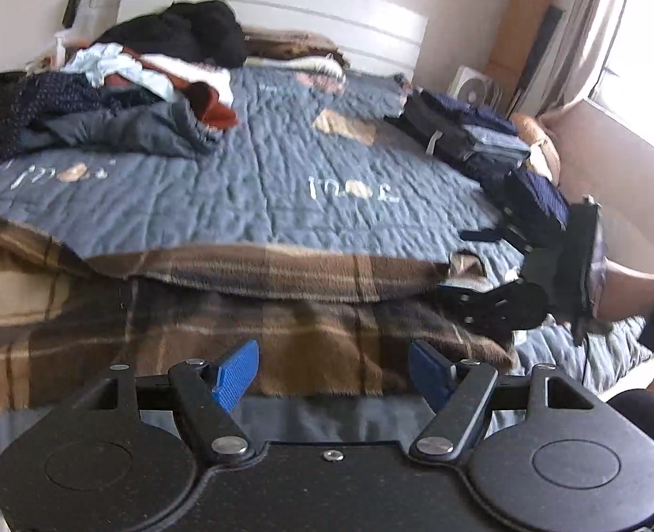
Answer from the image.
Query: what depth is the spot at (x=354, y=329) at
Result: 36.4 centimeters
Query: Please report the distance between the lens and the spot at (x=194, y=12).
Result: 115.9 centimeters
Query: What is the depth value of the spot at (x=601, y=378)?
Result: 44.1 centimeters
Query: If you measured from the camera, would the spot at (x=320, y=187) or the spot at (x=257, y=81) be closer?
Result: The spot at (x=320, y=187)
